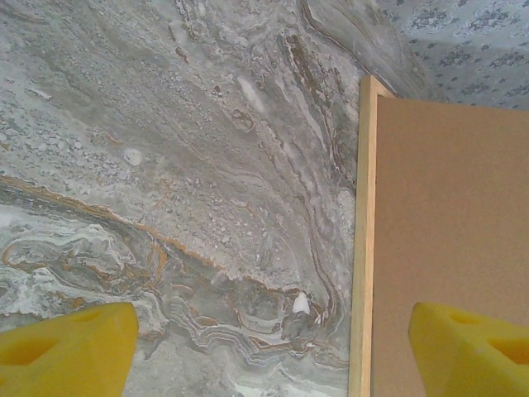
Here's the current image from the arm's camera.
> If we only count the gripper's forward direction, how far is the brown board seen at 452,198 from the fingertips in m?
0.259
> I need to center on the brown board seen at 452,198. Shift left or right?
right
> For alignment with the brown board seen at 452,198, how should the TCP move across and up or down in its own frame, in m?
right 0.202, then down 0.083
